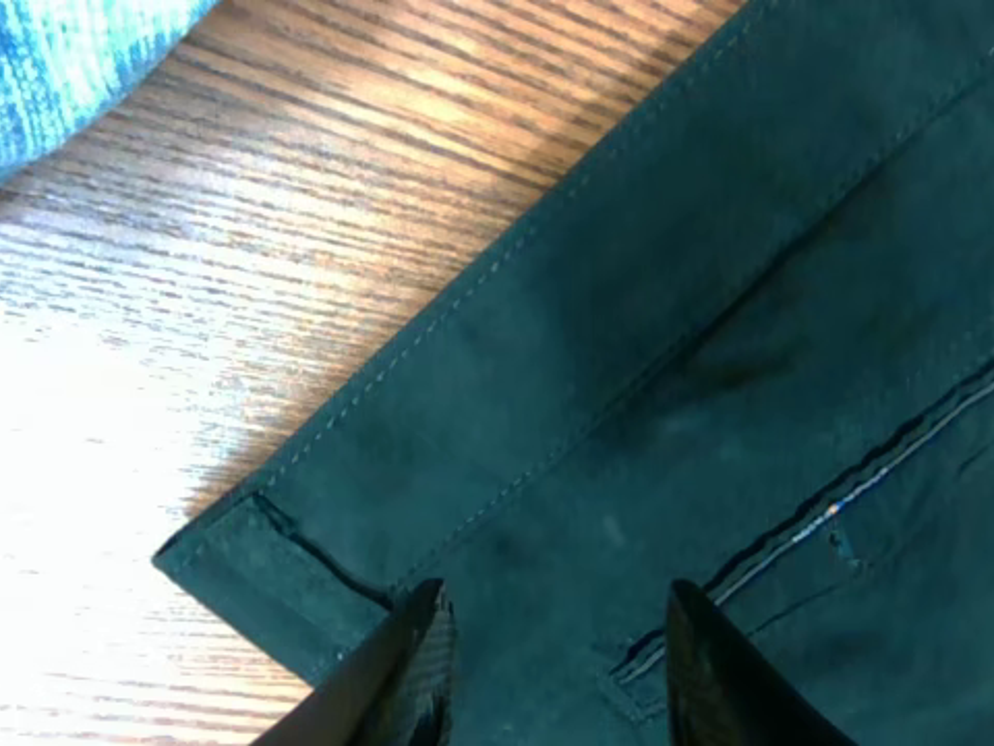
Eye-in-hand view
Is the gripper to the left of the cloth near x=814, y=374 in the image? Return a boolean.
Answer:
true
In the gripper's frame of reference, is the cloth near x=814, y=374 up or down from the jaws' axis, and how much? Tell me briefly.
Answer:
1.0 cm up relative to the gripper axis.
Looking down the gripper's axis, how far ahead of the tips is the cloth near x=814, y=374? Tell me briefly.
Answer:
Roughly 5.7 cm ahead of the tips.
